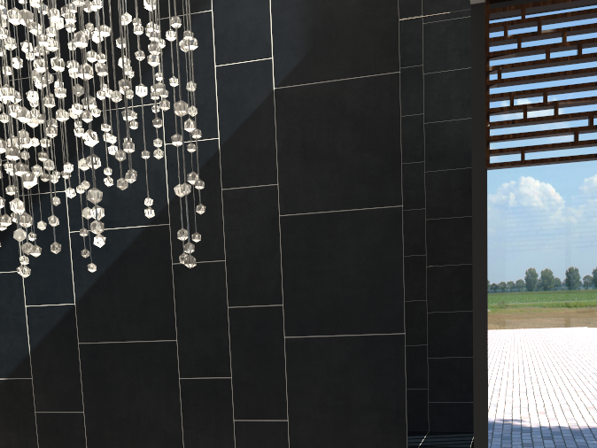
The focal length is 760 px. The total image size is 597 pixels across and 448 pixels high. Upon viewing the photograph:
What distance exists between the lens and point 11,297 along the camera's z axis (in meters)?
3.99

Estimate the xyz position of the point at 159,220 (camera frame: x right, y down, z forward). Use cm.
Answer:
(-67, -2, 380)

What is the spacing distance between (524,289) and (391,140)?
86 cm

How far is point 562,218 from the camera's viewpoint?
3.30 metres

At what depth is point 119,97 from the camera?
2480 mm

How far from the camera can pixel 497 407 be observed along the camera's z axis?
10.8 ft

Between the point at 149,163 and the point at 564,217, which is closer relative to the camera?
the point at 564,217

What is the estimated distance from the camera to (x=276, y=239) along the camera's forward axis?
3.63 m

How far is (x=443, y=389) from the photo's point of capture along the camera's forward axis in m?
3.36

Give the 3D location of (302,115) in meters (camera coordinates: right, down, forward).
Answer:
(0.02, -0.47, 3.65)

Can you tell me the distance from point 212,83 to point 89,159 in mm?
1217

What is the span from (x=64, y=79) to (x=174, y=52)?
595 mm

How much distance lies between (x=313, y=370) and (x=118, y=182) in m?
1.48

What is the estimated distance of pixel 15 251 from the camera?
158 inches

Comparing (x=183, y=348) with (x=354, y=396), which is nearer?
(x=354, y=396)

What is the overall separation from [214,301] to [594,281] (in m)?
1.70

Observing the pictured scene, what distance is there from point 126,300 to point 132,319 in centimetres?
10

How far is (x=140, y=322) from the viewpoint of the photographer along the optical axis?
3785mm

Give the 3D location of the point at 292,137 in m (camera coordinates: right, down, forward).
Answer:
(-0.03, -0.37, 3.65)

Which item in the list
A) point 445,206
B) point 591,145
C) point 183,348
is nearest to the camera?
point 591,145

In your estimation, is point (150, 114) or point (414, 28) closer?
point (414, 28)

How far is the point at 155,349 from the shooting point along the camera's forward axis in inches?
148

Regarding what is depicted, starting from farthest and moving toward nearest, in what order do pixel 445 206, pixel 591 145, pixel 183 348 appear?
1. pixel 183 348
2. pixel 445 206
3. pixel 591 145
